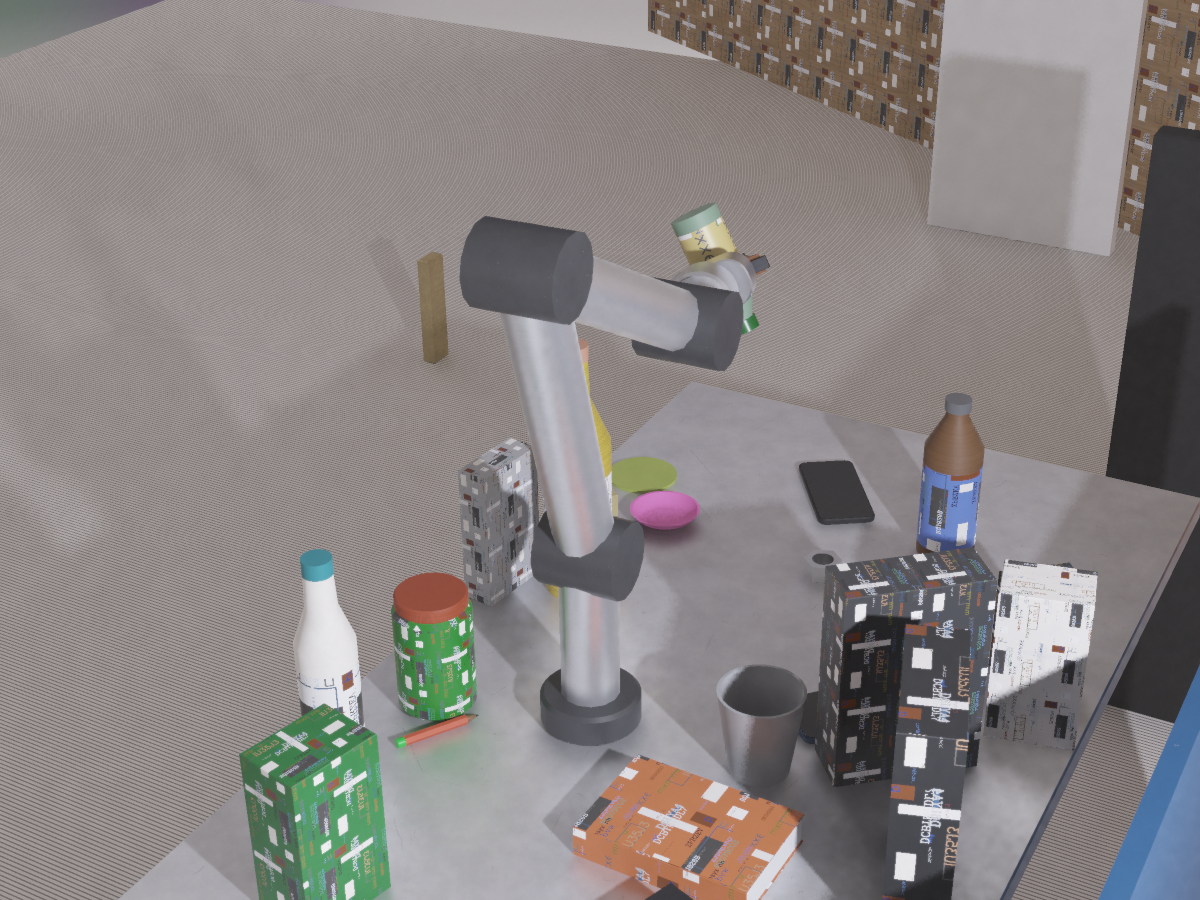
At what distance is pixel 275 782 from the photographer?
147.8 centimetres

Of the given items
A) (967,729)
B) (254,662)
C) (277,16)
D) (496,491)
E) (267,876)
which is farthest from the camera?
(277,16)

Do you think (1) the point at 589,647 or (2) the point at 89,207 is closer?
(1) the point at 589,647

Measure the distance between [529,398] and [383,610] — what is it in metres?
1.955

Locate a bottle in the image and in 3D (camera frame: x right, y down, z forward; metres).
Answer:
(950,480), at (0.393, 0.034, 2.011)

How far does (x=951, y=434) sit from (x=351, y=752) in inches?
32.41

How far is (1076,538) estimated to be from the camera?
2.110 meters

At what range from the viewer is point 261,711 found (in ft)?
10.391

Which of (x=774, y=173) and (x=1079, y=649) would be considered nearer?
(x=1079, y=649)

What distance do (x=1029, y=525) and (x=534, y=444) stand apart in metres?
0.790

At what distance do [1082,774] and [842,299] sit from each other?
1953 mm

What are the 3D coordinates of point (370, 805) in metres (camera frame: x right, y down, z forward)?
(-0.198, 0.307, 1.547)

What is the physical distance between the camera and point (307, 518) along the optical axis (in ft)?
12.296

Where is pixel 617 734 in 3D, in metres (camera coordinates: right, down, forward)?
(0.017, 0.282, 1.777)

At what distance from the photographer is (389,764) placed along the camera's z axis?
1759 mm

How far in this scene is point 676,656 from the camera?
1.912 metres

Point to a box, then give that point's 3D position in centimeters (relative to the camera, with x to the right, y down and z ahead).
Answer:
(317, 810), at (-23.6, 30.1, 149.6)

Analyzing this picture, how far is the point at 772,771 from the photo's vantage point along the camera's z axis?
5.612 feet

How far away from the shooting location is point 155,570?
3578mm
